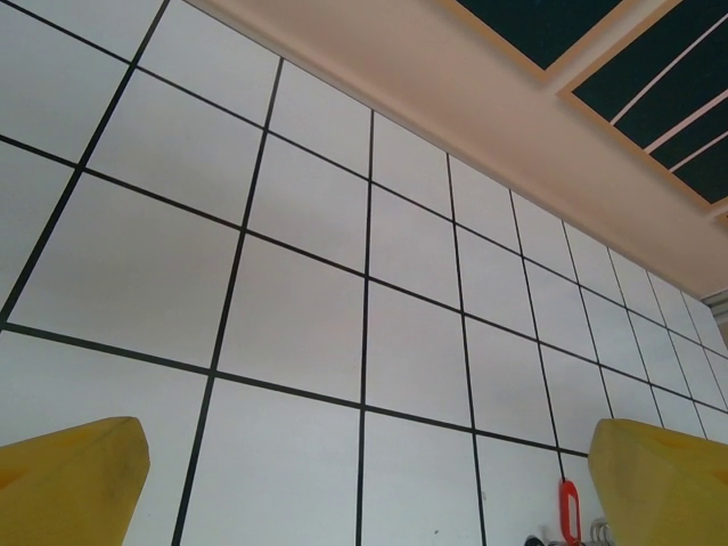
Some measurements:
Q: Is the distance from the camera to the surface at (219,359) smaller than the distance from the camera to the small red tag at (567,506)? Return a boolean.
A: True
Q: What's the camera's distance to the surface at (457,147)? Answer in a sentence.
A: The estimated depth of the surface at (457,147) from the camera is 529 millimetres.
Q: Is it the surface at (681,393) or the surface at (193,448) that's farther from the camera? Answer in a sentence.
A: As for the surface at (681,393) and the surface at (193,448), the farther away is the surface at (681,393).
Q: Could you check if the surface at (205,449) is closer to the camera than 100 millimetres? Return a boolean.
A: False
Q: Please identify which of the surface at (65,389) and the surface at (220,258) is nearest the camera. Answer in a sentence.
A: Of the surface at (220,258) and the surface at (65,389), the one nearer the lens is the surface at (65,389).
Q: What is the direct line distance between the small red tag at (567,506) and the surface at (205,449)? Answer in a sentence.
A: The estimated distance from the surface at (205,449) to the small red tag at (567,506) is 292 millimetres.
